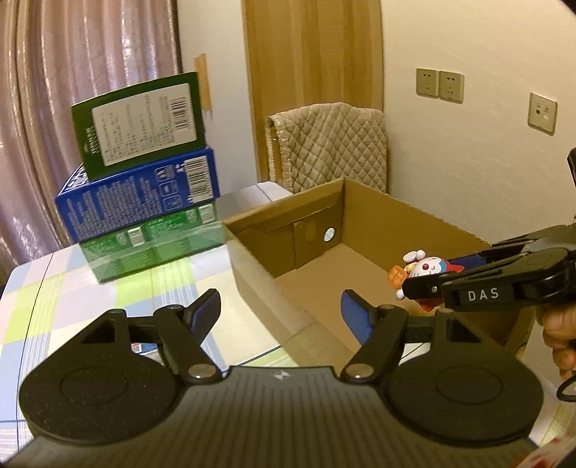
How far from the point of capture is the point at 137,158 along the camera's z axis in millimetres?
357

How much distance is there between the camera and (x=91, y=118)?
0.291 metres

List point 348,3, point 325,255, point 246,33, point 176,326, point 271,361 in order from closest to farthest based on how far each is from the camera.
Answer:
point 176,326 < point 271,361 < point 325,255 < point 246,33 < point 348,3

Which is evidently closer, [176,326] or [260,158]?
[176,326]

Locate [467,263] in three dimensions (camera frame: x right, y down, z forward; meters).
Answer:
(0.165, 0.031, 0.197)

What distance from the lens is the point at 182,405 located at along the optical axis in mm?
47

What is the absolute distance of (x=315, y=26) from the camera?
58.1 cm

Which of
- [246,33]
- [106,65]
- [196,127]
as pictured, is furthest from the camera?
[106,65]

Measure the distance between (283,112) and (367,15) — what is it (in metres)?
0.477

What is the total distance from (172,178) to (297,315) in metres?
0.300

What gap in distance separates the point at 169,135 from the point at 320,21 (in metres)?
0.560

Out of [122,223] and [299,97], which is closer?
[122,223]

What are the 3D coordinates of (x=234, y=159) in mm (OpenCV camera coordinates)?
(-157, -228, 855)

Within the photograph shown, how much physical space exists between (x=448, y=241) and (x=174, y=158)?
404 millimetres

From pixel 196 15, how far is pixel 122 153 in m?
0.818

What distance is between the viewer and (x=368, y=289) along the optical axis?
14.99 inches

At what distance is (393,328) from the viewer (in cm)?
8.0

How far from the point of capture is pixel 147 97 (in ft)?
1.047

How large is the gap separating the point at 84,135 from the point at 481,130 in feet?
2.950

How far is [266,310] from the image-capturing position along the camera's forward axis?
293mm

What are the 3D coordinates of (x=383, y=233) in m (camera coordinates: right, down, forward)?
(0.153, 0.008, 0.385)

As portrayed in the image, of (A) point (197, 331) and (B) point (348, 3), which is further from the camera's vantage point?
(B) point (348, 3)

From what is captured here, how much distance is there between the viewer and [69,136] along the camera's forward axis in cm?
95.5
